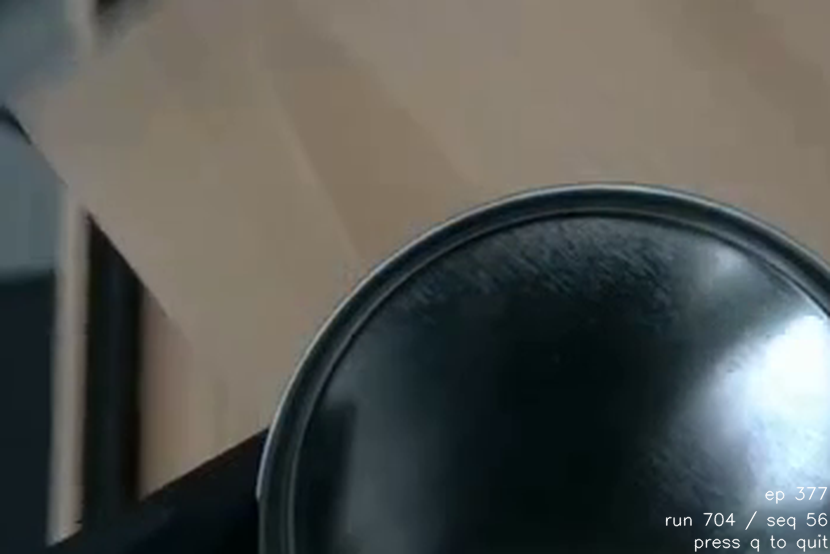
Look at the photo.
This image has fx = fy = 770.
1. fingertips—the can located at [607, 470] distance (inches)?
1.3 in.
